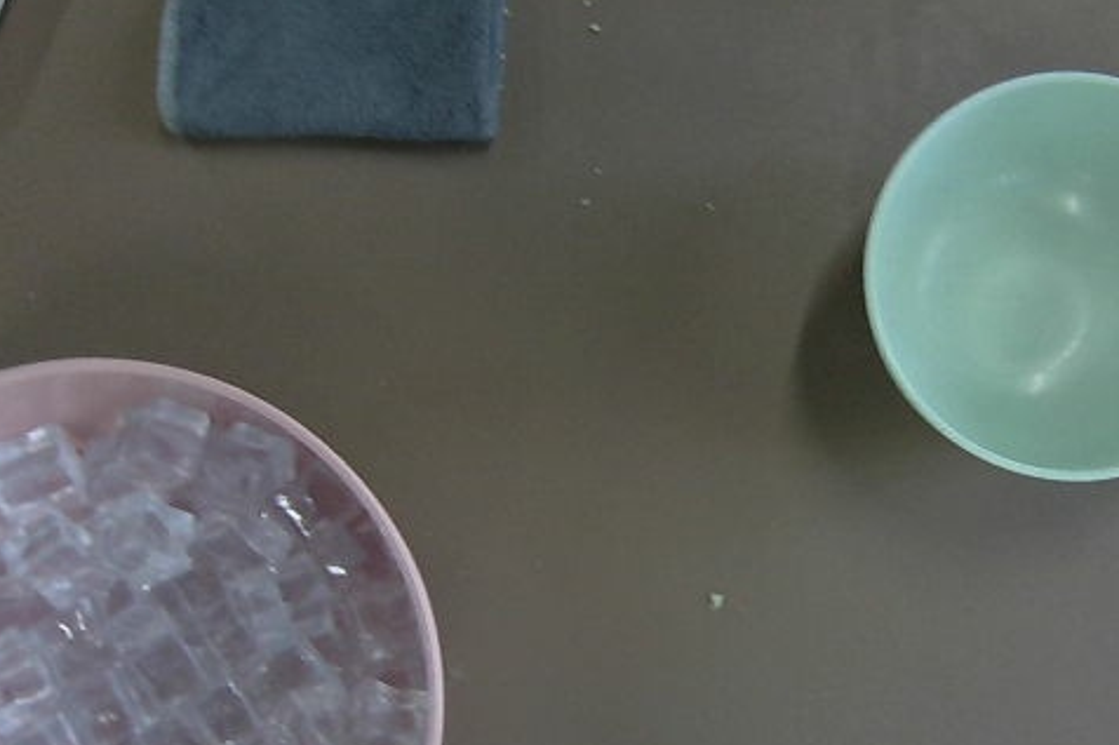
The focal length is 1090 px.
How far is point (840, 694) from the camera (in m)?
0.396
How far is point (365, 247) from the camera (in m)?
0.406
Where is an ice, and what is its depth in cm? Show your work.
Pixel: (31, 471)
Endpoints: (21, 435), (42, 504)
Size in pixels = √((42 - 21)² + (504 - 435)²) = 72 px
Actual size ≈ 2.3 cm
Distance = focal length × actual size / size in pixels = 1090 × 2.3 / 72 = 34.8 cm
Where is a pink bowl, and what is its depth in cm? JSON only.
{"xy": [78, 393], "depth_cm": 30.9}
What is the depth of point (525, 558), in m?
0.398
